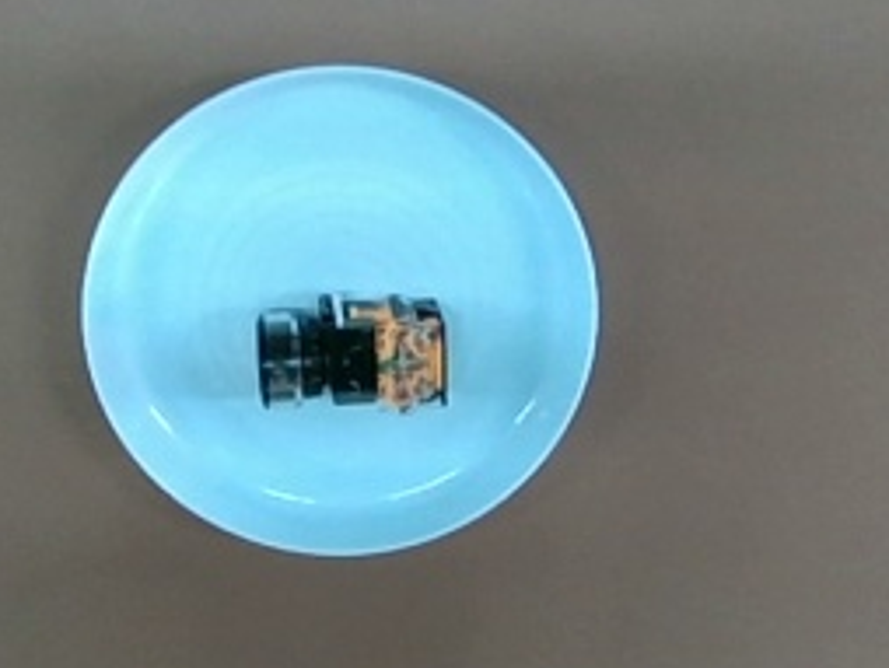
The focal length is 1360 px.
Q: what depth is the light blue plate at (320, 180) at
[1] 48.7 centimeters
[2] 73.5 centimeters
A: [1] 48.7 centimeters
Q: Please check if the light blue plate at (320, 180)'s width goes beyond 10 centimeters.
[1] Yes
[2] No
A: [1] Yes
